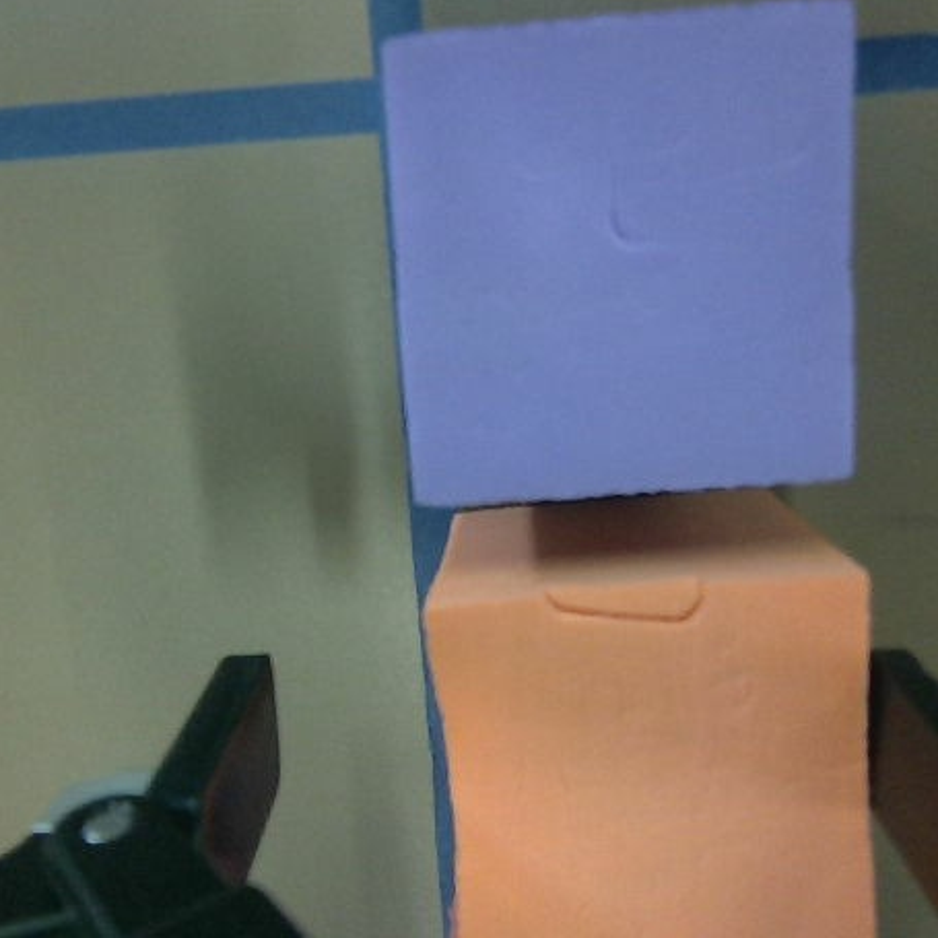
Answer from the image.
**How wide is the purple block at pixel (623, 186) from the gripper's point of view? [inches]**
Around 2.3 in across.

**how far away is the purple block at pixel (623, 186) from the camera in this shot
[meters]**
Estimated at 0.125 m.

